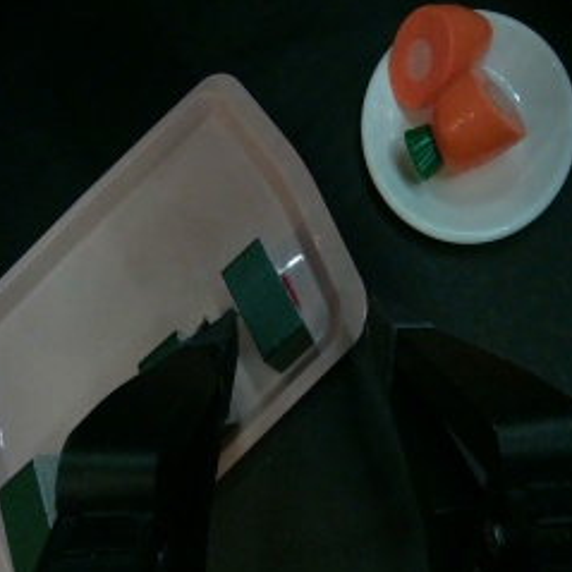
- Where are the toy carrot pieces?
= The toy carrot pieces are on the round plate.
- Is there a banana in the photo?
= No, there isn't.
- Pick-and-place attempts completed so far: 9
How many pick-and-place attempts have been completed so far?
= So far, 9 pick-and-place attempts have been completed.
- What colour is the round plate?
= White
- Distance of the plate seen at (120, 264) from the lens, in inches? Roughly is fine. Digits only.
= 9
